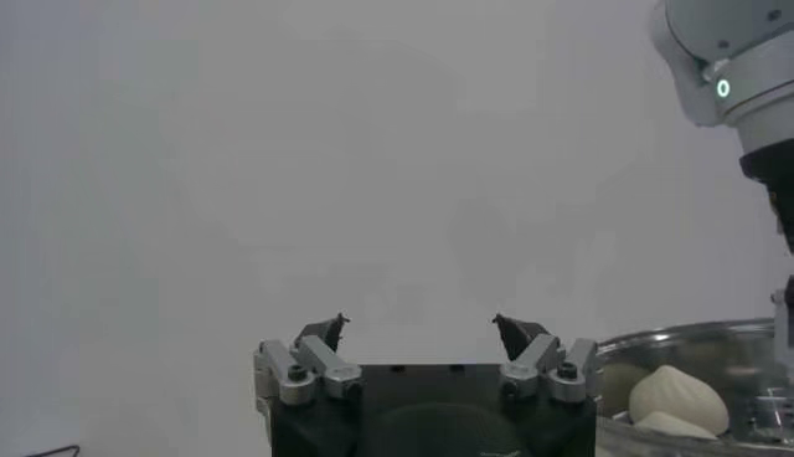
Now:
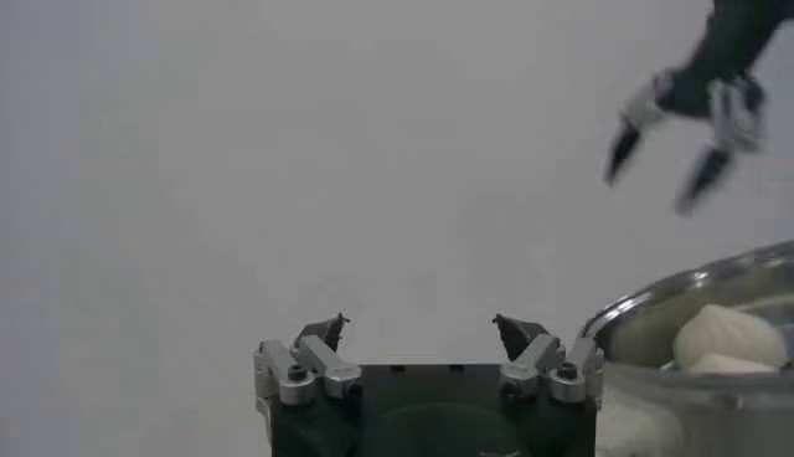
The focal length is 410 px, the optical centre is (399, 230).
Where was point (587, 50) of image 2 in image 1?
[597, 105]
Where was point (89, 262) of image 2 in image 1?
[81, 218]
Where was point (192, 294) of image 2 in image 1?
[178, 268]
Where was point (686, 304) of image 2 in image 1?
[646, 361]
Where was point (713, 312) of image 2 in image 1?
[669, 373]
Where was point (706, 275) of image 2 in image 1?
[669, 336]
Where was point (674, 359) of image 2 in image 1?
[627, 410]
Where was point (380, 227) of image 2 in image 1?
[373, 236]
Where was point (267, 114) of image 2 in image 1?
[284, 107]
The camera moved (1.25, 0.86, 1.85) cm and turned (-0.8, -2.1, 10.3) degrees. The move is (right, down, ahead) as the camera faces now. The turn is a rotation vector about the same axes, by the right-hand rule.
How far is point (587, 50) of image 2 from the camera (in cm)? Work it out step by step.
Same point in image 1: (597, 105)
Lens distortion: small
Corrected for the turn = (597, 105) rotated by (0.8, 2.1, -10.3) degrees = (590, 61)
Shift in y = 61 - 50 = 11 px
Pixels from centre = 61 - 230 = -169 px
Depth = (focal length * move down - pixels from centre * move ahead) / shift = (410 * 0.86 - (-169) * 1.85) / 11 = (352.6 - (-312.65)) / 11 = 665.25 / 11 = 60.5 cm
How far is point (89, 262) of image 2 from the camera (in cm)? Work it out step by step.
Same point in image 1: (81, 218)
Lens distortion: small
Corrected for the turn = (81, 218) rotated by (0.8, 2.1, -10.3) degrees = (107, 267)
Shift in x = 107 - 89 = 18 px
Pixels from centre = 107 - 399 = -292 px
Depth = (focal length * move right - pixels from centre * move ahead) / shift = (410 * 1.25 - (-292) * 1.85) / 18 = (512.5 - (-540.2)) / 18 = 1052.7 / 18 = 58.5 cm
